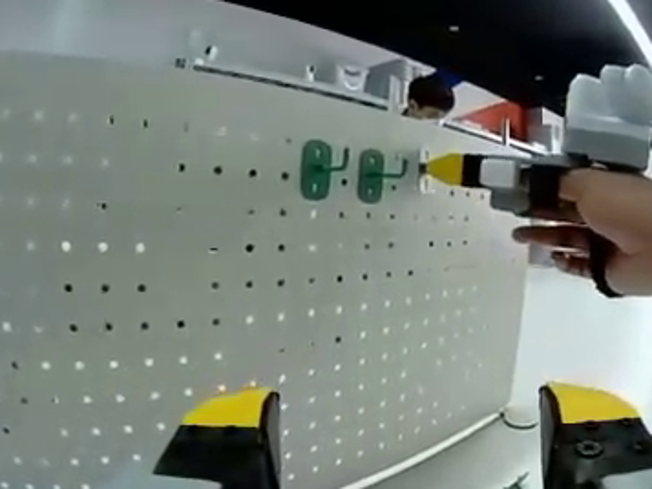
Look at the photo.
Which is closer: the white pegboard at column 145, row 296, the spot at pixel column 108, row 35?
The white pegboard at column 145, row 296.
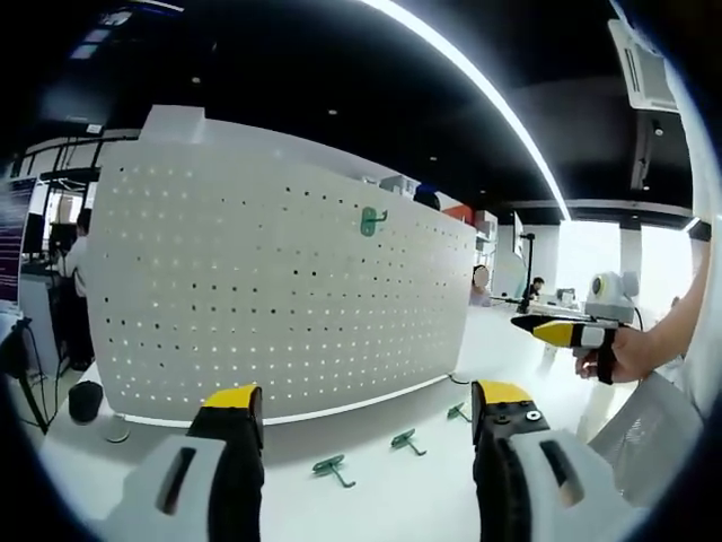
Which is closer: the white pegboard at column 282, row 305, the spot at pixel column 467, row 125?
The white pegboard at column 282, row 305.
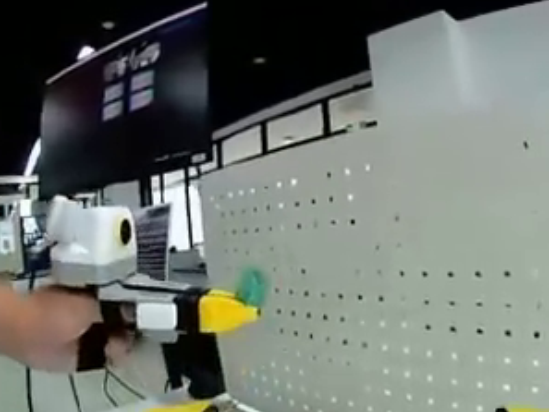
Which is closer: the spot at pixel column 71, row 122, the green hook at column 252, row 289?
The green hook at column 252, row 289.
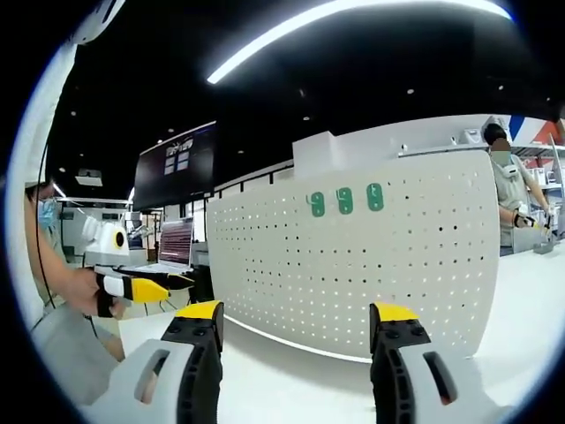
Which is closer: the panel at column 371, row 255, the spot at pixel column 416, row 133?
The panel at column 371, row 255.
